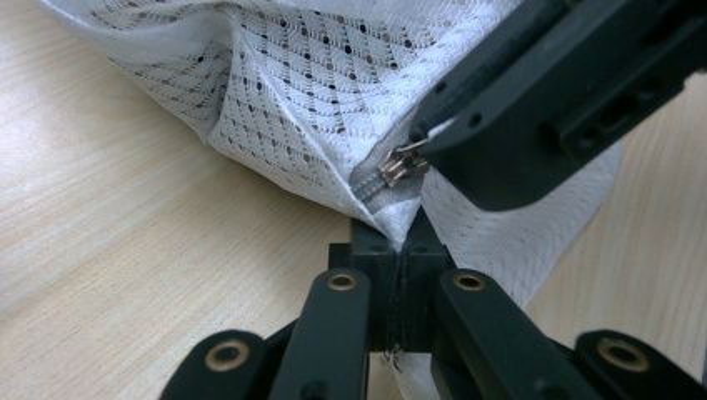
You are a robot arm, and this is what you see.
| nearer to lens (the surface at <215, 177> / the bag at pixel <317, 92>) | the bag at pixel <317, 92> |
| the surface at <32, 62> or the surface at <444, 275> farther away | the surface at <32, 62> |
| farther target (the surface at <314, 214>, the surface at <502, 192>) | the surface at <314, 214> |
